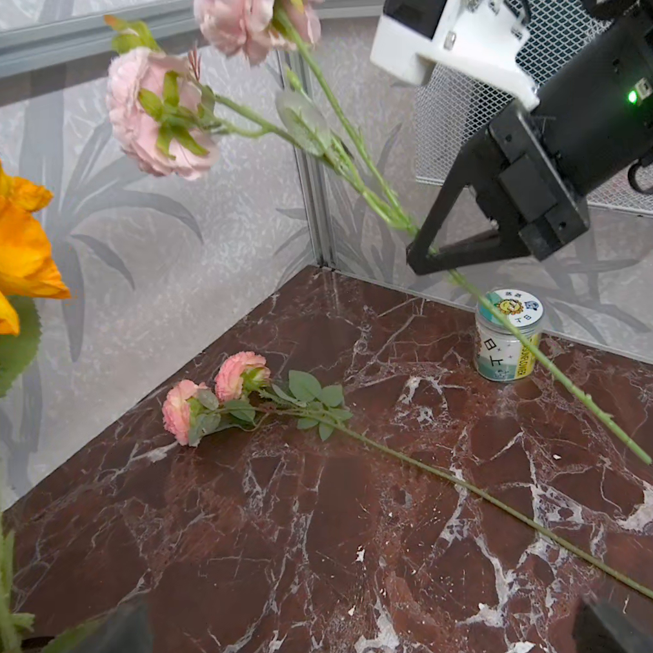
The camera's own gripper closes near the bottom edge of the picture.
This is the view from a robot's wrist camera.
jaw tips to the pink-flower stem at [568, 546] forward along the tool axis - 24.3 centimeters.
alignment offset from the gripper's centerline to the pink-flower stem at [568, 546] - Right: 20.0 centimeters; down: 23.7 centimeters.
